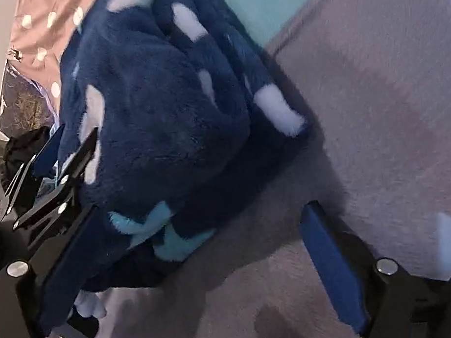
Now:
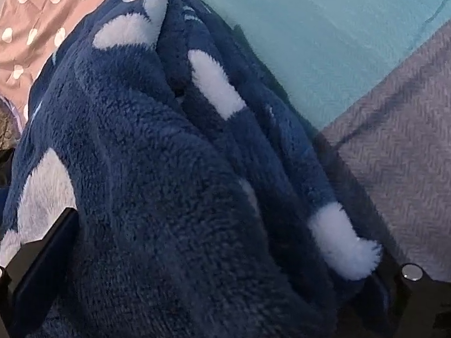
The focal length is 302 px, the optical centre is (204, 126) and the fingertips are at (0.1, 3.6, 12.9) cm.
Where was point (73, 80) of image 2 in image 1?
[98, 36]
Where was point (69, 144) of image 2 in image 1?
[100, 75]
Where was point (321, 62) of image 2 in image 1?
[267, 1]
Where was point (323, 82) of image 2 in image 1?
[267, 15]
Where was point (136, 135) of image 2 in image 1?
[138, 52]
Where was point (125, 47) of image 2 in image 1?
[129, 8]
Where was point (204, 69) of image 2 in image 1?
[181, 14]
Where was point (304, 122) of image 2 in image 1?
[253, 43]
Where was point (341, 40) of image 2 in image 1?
out of view
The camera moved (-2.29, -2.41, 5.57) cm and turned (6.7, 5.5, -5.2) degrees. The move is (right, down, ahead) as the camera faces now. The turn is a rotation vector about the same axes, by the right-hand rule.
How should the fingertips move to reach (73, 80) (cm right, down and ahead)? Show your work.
Match in image 1: (98, 36)
Lens distortion: too large to triangulate
Depth ~ 11.9 cm
Right of the camera ~ -5.6 cm
Down from the camera ~ -2.0 cm
From the fingertips = (right, down, depth) - fingertips = (-5.6, -2.0, 11.9) - (0.1, 3.6, 12.9) = (-5.7, -5.6, -1.0) cm
Between the fingers? no
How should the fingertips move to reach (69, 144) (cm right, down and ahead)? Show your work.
Match in image 1: (100, 75)
Lens distortion: too large to triangulate
Depth ~ 11.0 cm
Right of the camera ~ -5.3 cm
Down from the camera ~ 0.7 cm
From the fingertips = (right, down, depth) - fingertips = (-5.3, 0.7, 11.0) - (0.1, 3.6, 12.9) = (-5.4, -2.9, -1.9) cm
Between the fingers? no
